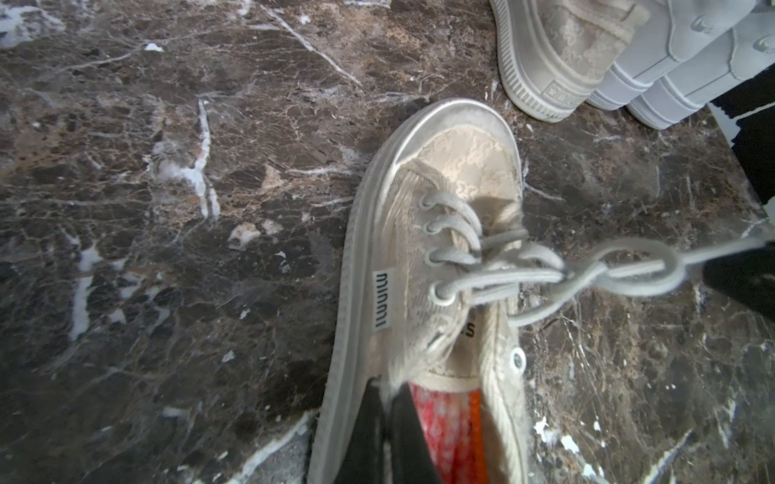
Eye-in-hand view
Determine the lateral and vertical displacement of the end effector required to align it with the shoe seen at (684, 26) in the gripper's frame. [cm]
Right by 24.3 centimetres, then up by 12.9 centimetres
How far ahead of your fingertips is the shoe seen at (684, 26), counting only the way the gripper faces in cm?
20.1 centimetres
